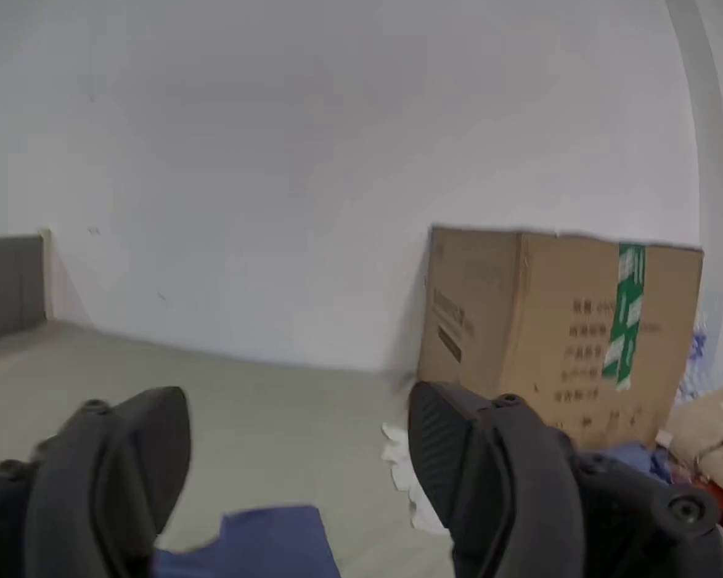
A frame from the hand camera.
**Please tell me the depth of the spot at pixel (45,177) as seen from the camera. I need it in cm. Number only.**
101.1

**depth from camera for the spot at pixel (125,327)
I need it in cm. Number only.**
115.0

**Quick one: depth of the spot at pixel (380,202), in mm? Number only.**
1112

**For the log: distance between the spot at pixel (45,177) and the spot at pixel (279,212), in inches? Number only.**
42.6

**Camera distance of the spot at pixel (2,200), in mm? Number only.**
1007

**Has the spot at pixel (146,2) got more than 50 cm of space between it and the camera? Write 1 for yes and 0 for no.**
1

